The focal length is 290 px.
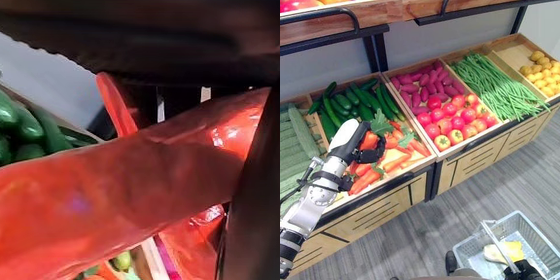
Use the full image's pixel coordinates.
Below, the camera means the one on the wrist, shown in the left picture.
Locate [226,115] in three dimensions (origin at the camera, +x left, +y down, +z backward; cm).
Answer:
(-2.6, -0.8, -8.6)

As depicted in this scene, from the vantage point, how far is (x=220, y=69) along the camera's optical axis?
73mm

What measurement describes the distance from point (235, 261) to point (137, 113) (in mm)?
54

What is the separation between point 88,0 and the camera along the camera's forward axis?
5.5 cm

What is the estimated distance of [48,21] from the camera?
0.06m

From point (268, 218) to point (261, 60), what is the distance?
0.119 ft

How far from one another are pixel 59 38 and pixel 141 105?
1.54 inches

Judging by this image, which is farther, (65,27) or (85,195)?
(85,195)

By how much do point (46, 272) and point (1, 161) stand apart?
1.375 feet

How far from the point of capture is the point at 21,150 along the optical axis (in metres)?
0.49

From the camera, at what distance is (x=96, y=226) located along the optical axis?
0.275 ft

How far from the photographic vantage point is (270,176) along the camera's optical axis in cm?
5.8

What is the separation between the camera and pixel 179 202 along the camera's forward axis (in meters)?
0.08

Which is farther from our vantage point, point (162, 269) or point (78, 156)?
point (162, 269)

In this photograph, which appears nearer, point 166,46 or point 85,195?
point 166,46

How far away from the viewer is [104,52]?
0.221 ft

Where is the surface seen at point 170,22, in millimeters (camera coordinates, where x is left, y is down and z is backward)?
(-6, -21, -55)
